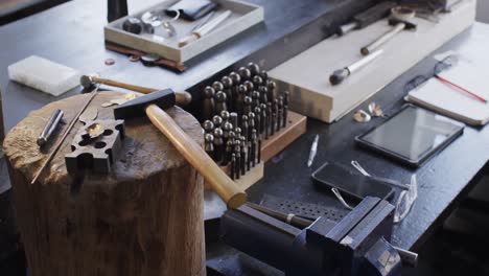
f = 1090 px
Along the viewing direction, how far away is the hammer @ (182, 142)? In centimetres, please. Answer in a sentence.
From where the picture was taken, the hammer @ (182, 142) is about 169.1 cm away.

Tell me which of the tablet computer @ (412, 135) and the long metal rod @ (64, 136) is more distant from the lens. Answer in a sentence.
Of the tablet computer @ (412, 135) and the long metal rod @ (64, 136), the one sitting further away is the tablet computer.

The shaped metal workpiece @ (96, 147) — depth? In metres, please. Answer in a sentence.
From where the picture was taken, the shaped metal workpiece @ (96, 147) is about 1.679 m away.

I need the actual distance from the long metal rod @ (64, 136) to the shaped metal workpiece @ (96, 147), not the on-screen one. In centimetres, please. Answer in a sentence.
The long metal rod @ (64, 136) and the shaped metal workpiece @ (96, 147) sit about 9.1 cm from each other.

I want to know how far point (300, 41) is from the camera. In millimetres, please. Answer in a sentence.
Measured from the camera, point (300, 41) is 2638 mm away.

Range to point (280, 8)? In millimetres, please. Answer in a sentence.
Point (280, 8) appears at a camera distance of 2747 mm.

